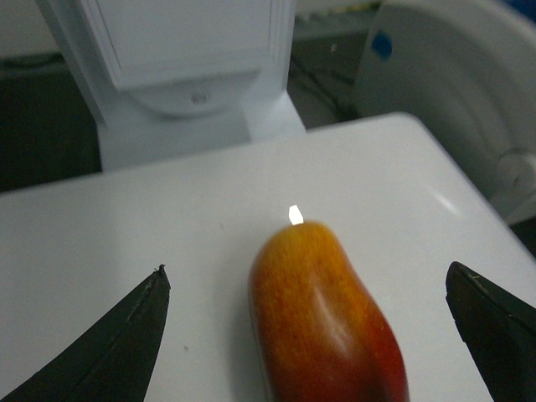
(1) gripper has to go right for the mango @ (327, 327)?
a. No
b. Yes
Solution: b. Yes
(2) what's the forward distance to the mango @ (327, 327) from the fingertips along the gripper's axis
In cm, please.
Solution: 1.7 cm
